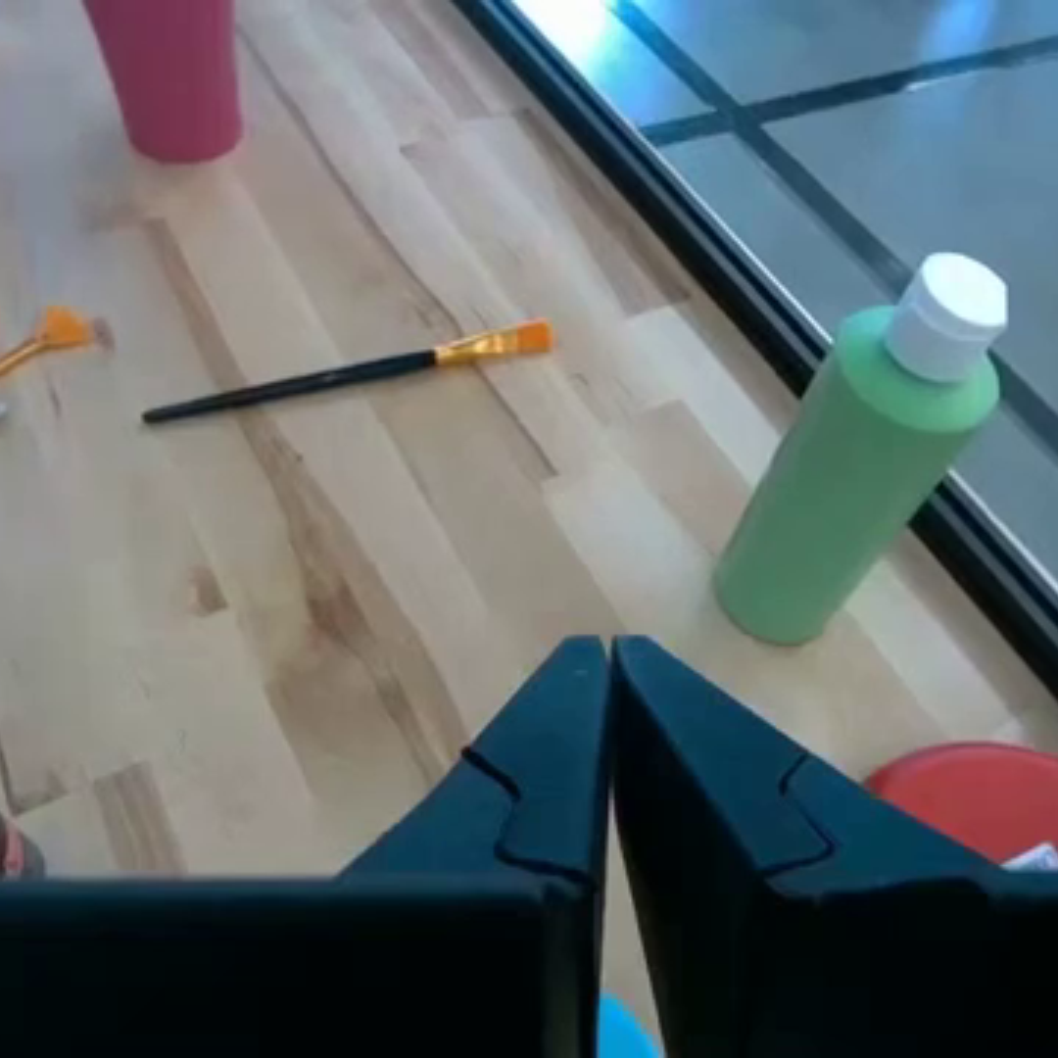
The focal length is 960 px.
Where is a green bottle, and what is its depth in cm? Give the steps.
Location: (903, 392)
Endpoints: (803, 402), (928, 495)
Span in pixels = sqrt((928 - 803)^2 + (495 - 402)^2) = 156 px
Actual span ≈ 4.7 cm
Depth = focal length * actual span / span in pixels = 960 * 4.7 / 156 = 28.9 cm
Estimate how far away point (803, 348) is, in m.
0.449
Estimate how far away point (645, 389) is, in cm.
44.3
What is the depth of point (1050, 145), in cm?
216.0
